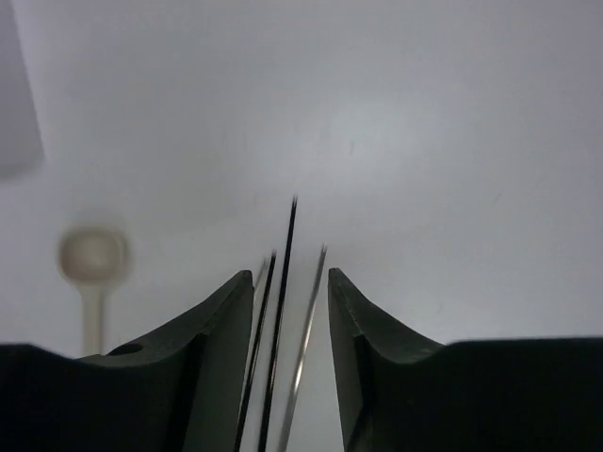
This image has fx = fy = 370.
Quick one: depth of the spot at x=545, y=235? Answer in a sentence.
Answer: From the viewpoint of this photo, the spot at x=545, y=235 is 314 mm away.
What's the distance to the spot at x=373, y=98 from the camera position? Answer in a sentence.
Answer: Judging by eye, the spot at x=373, y=98 is 308 mm from the camera.
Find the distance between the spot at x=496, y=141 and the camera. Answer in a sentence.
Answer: The camera is separated from the spot at x=496, y=141 by 312 mm.
